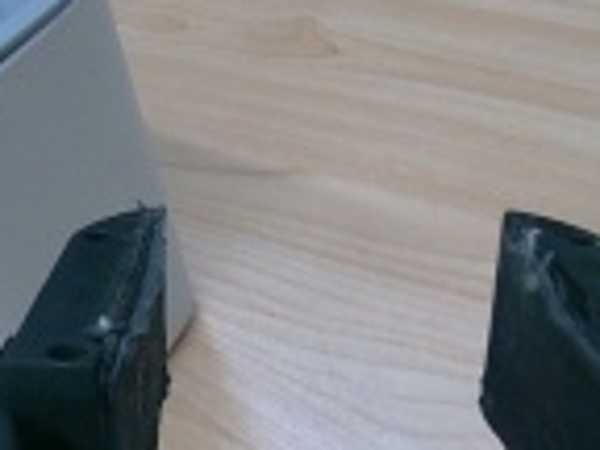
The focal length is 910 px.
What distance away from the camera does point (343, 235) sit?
0.902 feet

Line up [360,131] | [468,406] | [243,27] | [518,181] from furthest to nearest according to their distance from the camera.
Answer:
[243,27] → [360,131] → [518,181] → [468,406]

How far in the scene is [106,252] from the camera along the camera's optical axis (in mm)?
93

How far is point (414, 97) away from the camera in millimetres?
315

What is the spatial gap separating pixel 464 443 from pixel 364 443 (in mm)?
24

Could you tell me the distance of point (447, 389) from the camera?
0.233m

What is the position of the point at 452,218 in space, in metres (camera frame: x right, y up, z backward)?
(0.045, 0.002, -0.273)

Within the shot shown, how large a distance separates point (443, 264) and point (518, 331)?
0.547 feet

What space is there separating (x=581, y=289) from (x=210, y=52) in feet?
0.919

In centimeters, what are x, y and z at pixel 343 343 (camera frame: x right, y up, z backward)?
(1.2, -3.2, -24.7)

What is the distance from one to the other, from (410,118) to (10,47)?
170 mm

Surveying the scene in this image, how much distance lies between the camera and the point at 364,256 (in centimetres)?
26.9

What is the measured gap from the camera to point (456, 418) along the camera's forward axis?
0.744 ft

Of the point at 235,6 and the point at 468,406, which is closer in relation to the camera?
the point at 468,406

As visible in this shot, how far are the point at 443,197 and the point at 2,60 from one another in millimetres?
154

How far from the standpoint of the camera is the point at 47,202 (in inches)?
7.33

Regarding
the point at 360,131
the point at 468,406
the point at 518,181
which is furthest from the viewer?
the point at 360,131

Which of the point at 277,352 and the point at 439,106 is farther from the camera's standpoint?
the point at 439,106

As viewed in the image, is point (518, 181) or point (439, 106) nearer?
point (518, 181)

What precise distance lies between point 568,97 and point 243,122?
0.109m

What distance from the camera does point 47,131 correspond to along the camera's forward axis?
179 millimetres

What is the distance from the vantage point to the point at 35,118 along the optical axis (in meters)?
0.174

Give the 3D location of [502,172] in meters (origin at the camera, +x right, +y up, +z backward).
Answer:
(0.062, 0.016, -0.284)
